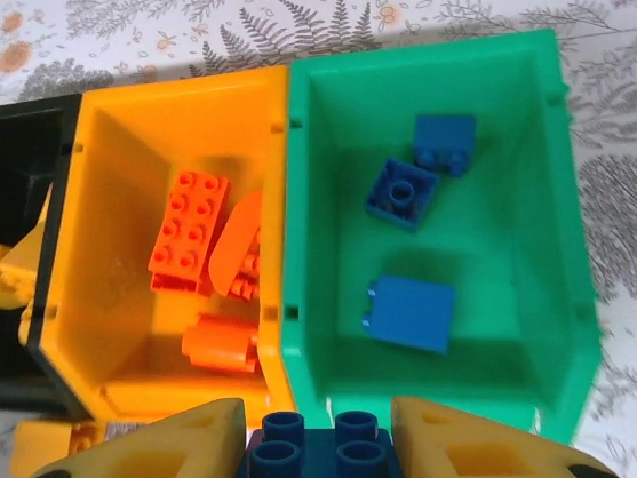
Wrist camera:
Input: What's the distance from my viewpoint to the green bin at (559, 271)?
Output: The depth is 17.4 cm.
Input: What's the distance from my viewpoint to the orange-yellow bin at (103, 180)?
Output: The depth is 24.6 cm.
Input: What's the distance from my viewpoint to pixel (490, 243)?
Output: The depth is 25.1 cm.
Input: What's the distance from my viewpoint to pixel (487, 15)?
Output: The depth is 29.0 cm.
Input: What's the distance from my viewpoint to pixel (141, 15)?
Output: The depth is 36.0 cm.
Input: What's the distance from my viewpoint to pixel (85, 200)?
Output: The depth is 23.3 cm.
